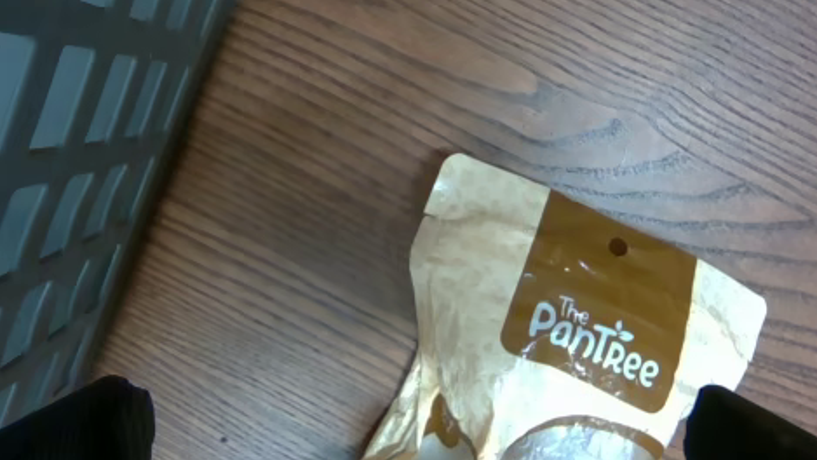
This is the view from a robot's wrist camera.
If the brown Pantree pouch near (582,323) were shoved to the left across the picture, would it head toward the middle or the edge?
The middle.
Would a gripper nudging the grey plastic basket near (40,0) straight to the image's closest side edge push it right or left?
Left.
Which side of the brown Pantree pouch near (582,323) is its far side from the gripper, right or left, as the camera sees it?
Right.
